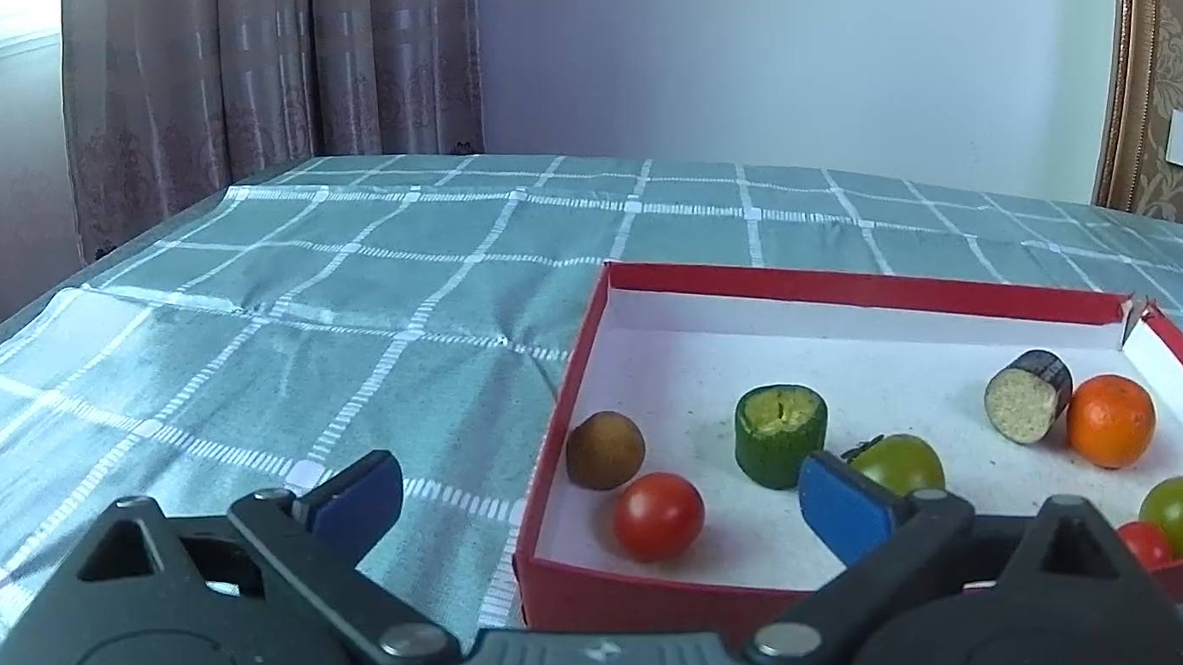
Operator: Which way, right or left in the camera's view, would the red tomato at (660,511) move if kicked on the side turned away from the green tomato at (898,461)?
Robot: Right.
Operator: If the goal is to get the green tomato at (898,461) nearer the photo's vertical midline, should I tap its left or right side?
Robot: Right.
